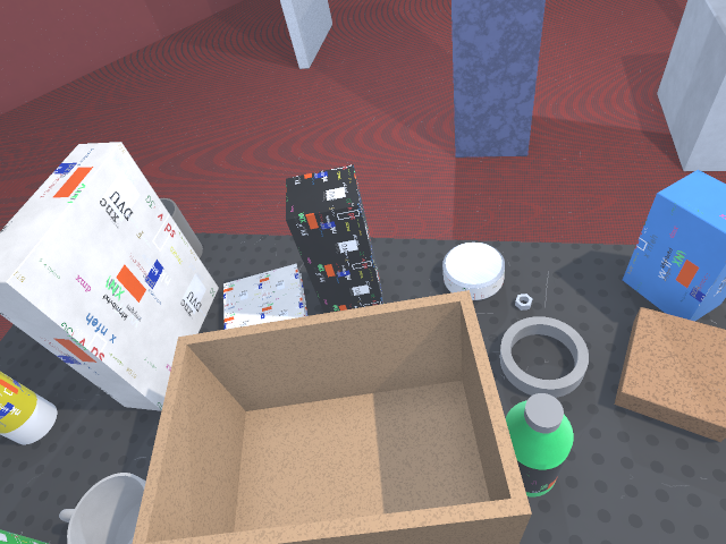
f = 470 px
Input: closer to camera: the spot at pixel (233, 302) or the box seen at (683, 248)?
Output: Measured from the camera, the closer of the spot at pixel (233, 302) and the box seen at (683, 248) is the box seen at (683, 248).
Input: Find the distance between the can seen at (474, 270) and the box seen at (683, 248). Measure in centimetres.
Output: In the real scene, the can seen at (474, 270) and the box seen at (683, 248) are separated by 23.8 cm, point to point.
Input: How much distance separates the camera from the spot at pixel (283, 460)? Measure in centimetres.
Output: Seen from the camera, the spot at pixel (283, 460) lies at a depth of 55.0 cm.
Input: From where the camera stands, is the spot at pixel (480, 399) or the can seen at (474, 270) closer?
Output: From the camera's viewpoint, the closer of the spot at pixel (480, 399) and the can seen at (474, 270) is the spot at pixel (480, 399).
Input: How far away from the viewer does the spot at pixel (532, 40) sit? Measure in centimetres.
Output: The image puts the spot at pixel (532, 40) at a depth of 143.5 cm.
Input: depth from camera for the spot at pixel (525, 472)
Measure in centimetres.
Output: The spot at pixel (525, 472) is at a depth of 43.1 cm.
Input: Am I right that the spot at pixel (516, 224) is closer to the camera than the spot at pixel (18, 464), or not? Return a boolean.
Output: false
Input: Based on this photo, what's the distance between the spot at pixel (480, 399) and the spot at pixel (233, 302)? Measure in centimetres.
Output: The actual distance between the spot at pixel (480, 399) and the spot at pixel (233, 302) is close to 41.2 cm.
